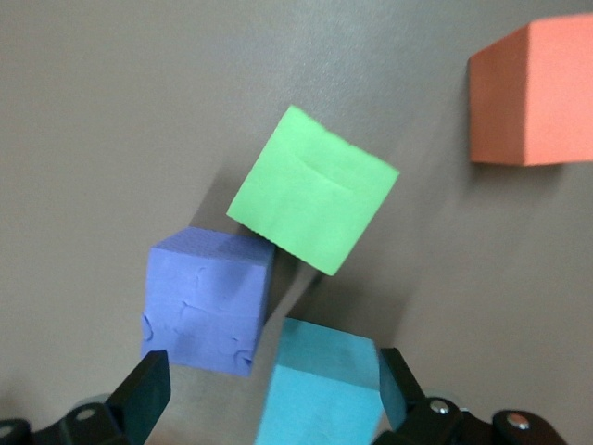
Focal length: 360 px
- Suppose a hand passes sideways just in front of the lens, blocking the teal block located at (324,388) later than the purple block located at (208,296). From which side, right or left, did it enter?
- left
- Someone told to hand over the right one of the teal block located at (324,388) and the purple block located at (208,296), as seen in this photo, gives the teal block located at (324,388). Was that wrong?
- no
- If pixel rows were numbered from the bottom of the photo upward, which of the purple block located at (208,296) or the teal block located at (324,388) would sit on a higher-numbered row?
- the purple block
